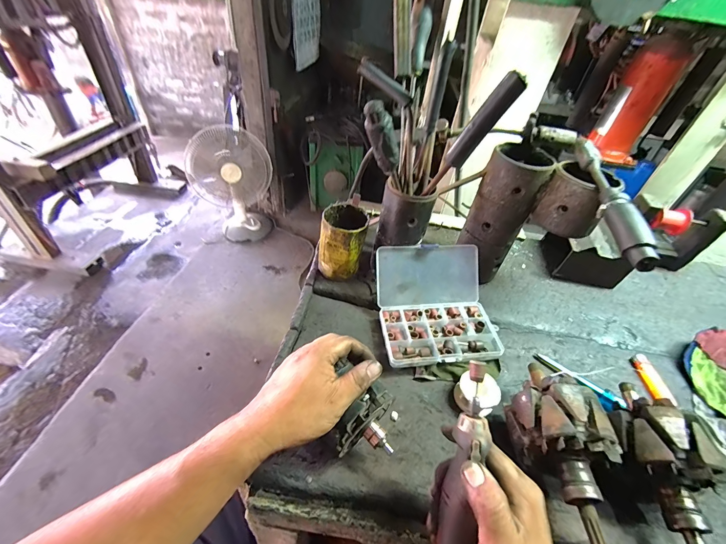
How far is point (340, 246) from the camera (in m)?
0.513
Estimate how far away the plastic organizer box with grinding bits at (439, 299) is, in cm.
49.6
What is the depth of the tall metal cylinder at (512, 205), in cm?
54.2
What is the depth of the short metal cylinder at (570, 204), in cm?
46.9
